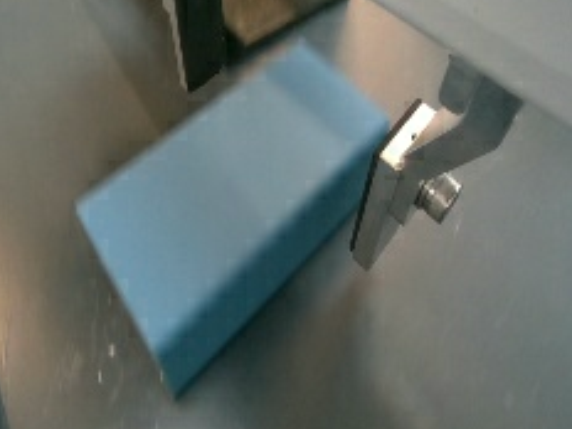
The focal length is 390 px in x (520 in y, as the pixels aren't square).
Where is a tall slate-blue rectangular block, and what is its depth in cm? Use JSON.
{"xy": [196, 232], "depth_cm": 11.7}
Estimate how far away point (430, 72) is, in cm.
20.0
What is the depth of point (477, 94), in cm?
8.4
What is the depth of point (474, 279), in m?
0.147
